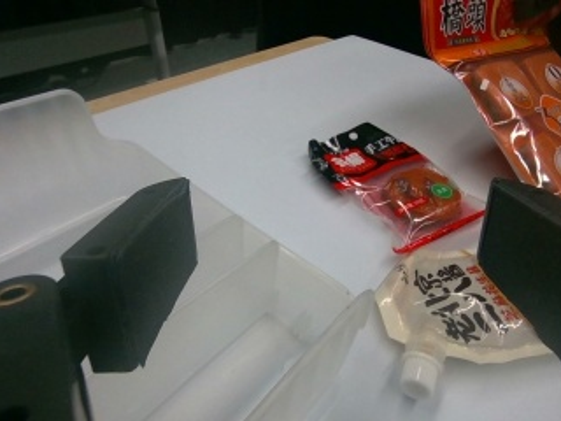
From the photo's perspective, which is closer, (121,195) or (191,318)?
(191,318)

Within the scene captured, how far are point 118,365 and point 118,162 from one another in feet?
0.772

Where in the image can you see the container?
[20, 176]

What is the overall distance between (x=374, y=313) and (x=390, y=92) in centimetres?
34.8

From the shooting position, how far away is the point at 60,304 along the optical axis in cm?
6.6

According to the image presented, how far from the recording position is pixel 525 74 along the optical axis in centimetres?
33.6

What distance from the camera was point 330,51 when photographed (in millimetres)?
599

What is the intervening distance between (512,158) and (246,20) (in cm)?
258.5

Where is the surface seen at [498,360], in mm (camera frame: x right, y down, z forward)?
(121, 83, 199)

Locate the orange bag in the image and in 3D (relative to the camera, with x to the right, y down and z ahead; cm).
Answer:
(546, 106), at (24.2, -9.5, 32.5)

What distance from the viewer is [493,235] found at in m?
0.088

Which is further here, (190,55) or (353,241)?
(190,55)

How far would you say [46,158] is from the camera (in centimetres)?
26.1

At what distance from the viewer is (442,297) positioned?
0.233 metres

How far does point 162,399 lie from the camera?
0.195 meters

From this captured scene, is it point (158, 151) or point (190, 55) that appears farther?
point (190, 55)

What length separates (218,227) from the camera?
0.200 metres

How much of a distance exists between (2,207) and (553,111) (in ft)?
1.440

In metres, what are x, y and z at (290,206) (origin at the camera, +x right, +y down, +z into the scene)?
(0.009, -0.004, 0.313)
